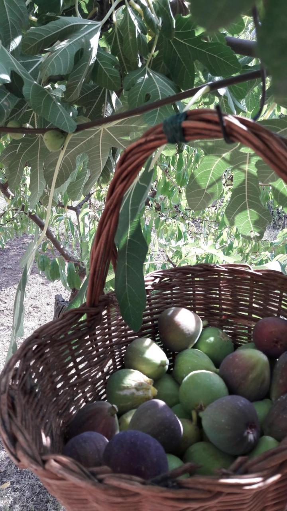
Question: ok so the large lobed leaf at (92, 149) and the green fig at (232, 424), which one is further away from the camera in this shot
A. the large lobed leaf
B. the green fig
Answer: A

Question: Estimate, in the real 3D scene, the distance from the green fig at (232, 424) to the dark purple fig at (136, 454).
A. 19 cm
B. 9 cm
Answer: B

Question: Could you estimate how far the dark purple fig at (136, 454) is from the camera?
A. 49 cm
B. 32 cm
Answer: A

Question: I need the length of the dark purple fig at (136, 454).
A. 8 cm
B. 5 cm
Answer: B

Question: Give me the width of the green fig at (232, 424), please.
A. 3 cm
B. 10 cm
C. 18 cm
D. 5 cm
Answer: D

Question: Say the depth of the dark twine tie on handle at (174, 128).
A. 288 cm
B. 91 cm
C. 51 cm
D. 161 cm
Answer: C

